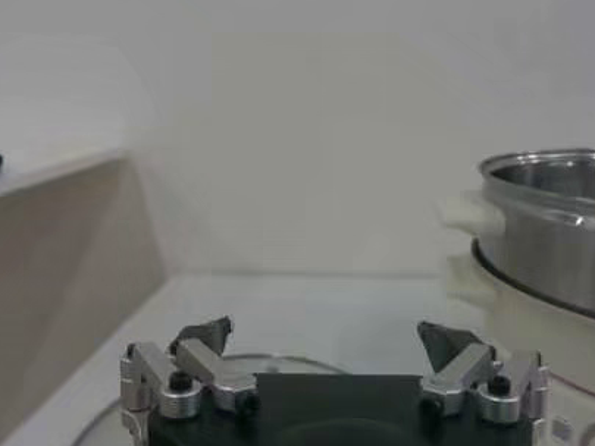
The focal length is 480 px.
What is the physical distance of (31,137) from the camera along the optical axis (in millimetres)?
753

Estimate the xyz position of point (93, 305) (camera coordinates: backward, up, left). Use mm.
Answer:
(-835, -141, 349)

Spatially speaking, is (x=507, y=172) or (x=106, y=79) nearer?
(x=507, y=172)

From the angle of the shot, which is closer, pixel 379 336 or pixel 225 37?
pixel 379 336

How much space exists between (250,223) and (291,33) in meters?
0.28

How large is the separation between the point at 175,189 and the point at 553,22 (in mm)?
577

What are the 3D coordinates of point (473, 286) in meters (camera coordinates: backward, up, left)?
(-0.379, -0.050, -0.139)

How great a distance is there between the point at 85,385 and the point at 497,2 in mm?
676

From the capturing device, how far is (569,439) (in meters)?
0.31

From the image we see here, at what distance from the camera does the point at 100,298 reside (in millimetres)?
829

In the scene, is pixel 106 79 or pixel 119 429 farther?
pixel 106 79

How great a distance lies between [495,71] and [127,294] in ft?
2.18

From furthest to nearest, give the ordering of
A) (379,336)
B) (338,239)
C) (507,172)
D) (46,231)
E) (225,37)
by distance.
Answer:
(46,231) → (338,239) → (225,37) → (379,336) → (507,172)

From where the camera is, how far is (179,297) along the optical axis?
2.344ft

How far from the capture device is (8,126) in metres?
0.75

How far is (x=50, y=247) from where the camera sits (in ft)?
2.66

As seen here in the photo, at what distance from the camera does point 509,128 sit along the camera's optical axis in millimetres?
659

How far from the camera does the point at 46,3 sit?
2.246ft

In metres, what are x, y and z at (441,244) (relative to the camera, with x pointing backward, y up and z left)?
(-0.723, -0.032, -0.216)

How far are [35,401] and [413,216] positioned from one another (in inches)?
30.53

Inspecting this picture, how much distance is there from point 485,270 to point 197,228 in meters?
0.50

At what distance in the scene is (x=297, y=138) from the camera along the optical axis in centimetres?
69.9

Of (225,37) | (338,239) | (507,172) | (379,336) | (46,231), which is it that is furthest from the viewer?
(46,231)
